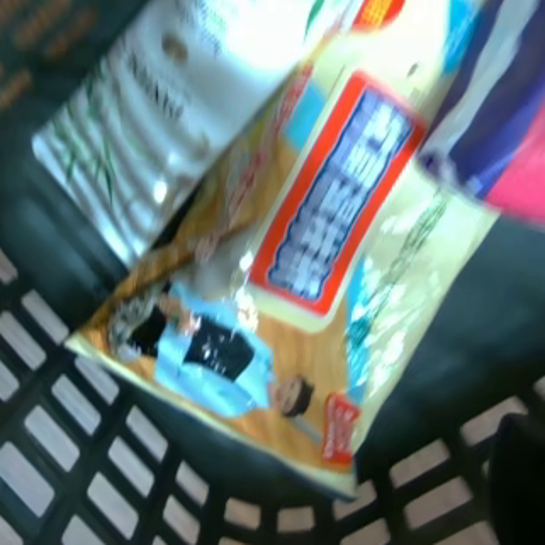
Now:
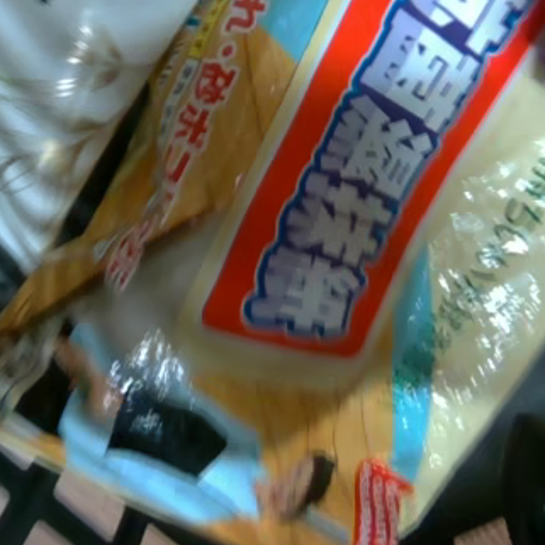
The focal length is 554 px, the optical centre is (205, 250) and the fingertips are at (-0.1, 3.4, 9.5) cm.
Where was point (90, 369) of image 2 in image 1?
[182, 306]
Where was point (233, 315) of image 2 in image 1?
[262, 276]
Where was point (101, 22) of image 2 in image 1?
[202, 129]
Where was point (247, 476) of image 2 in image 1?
[264, 379]
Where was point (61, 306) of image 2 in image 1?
[162, 276]
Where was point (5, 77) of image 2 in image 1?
[144, 152]
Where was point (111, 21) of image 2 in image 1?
[207, 129]
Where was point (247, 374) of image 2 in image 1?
[267, 314]
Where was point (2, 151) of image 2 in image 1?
[131, 193]
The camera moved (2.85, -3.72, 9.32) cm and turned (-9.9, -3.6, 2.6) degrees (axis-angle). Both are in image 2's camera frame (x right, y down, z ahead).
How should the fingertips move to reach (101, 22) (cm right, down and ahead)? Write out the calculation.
Same point in image 1: (202, 129)
Lens distortion: small
With the camera's turn undone = (202, 129) rotated by (9.9, 3.6, -2.6) degrees = (230, 23)
Parallax in x = 230 - 101 = 129 px
Pixels from centre = 230 - 205 = 25 px
Depth = (focal length * move right - pixels from centre * move ahead) / parallax = (554 * 2.85 - 25 * 9.32) / 129 = (1578.9 - 233) / 129 = 1345.9 / 129 = 10.4 cm
Right of the camera = (x - centre x) * depth / focal length = (101 - 205) * 10.4 / 554 = -2.0 cm
Down from the camera = (y - centre y) * depth / focal length = (22 - 250) * 10.4 / 554 = -4.3 cm
Offset = (right, down, depth) - fingertips = (-2.0, -4.3, 10.4) - (-0.1, 3.4, 9.5) = (-1.9, -7.7, 0.9) cm
Between the fingers? no
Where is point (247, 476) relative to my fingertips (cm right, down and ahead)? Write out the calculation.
Same point in image 1: (264, 379)
Lens distortion: small
With the camera's turn undone = (264, 379) rotated by (9.9, 3.6, -2.6) degrees = (301, 278)
Parallax in y = 278 - 476 = -198 px
Pixels from centre = 278 - 250 = 28 px
Depth = (focal length * move down - pixels from centre * move ahead) / parallax = (554 * (-3.72) - 28 * 9.32) / (-198) = (-2060.88 - 260.96) / (-198) = -2321.84 / (-198) = 11.7 cm
Right of the camera = (x - centre x) * depth / focal length = (247 - 205) * 11.7 / 554 = 0.9 cm
Down from the camera = (y - centre y) * depth / focal length = (476 - 250) * 11.7 / 554 = 4.8 cm
Offset = (right, down, depth) - fingertips = (0.9, 4.8, 11.7) - (-0.1, 3.4, 9.5) = (1.0, 1.4, 2.2) cm
Between the fingers? no
